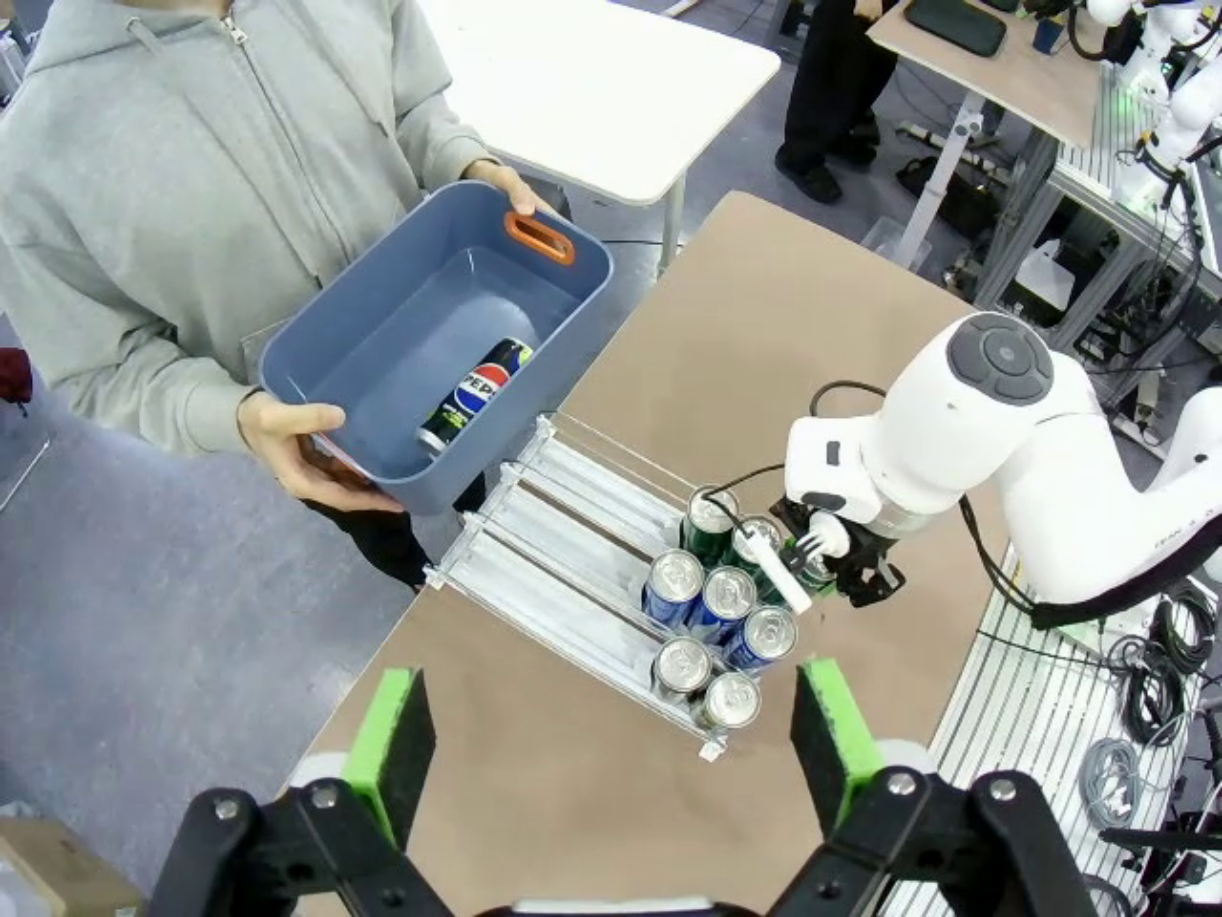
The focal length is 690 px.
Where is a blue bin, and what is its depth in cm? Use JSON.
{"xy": [468, 276], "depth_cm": 67.0}
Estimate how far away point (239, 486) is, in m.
1.774
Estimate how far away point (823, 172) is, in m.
2.245
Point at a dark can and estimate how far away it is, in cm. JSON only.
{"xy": [676, 574], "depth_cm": 63.7}
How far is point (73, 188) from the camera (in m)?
0.368
